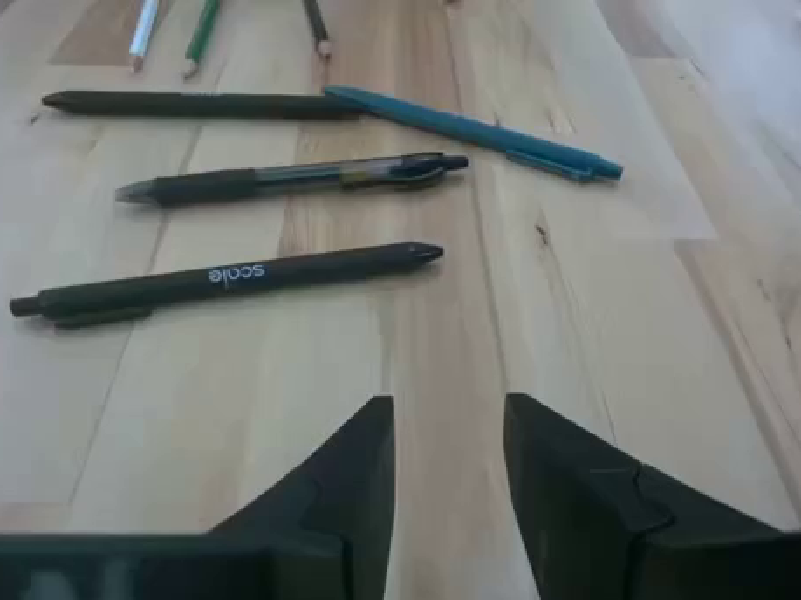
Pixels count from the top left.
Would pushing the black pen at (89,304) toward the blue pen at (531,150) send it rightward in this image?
Yes.

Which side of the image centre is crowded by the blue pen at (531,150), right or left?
Right.

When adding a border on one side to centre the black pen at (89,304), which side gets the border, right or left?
Left.

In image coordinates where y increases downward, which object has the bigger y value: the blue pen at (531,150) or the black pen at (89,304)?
The black pen.

